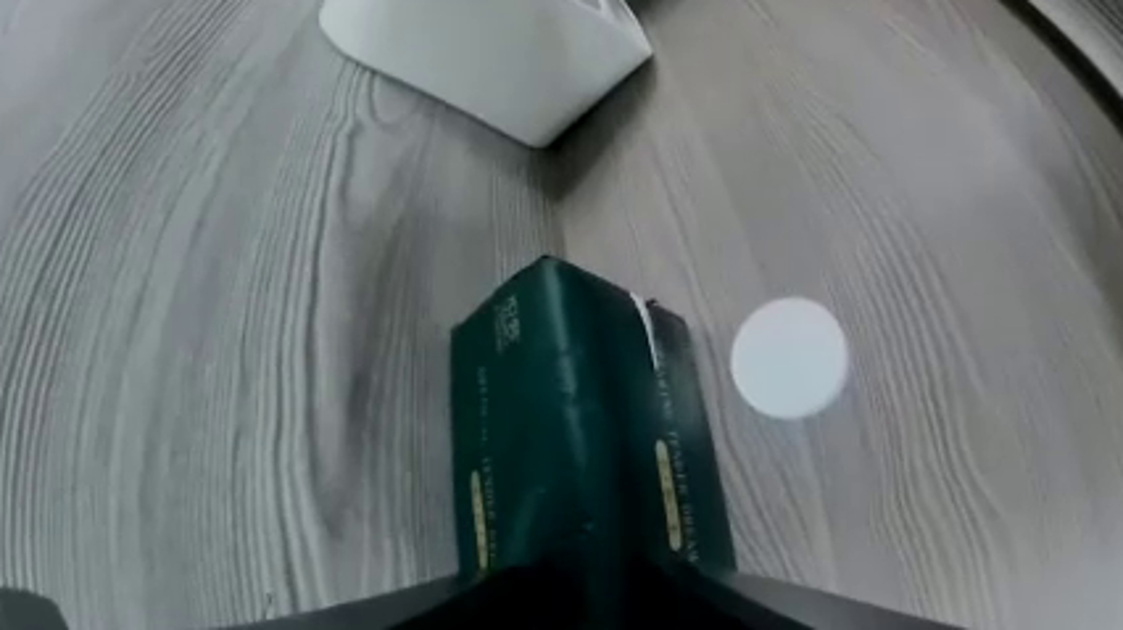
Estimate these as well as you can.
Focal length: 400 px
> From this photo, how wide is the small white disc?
My estimate is 1.9 inches.
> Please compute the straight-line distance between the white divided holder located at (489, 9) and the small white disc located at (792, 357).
About 8.9 inches, straight-line.
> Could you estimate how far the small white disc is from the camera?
That's 5.8 inches.
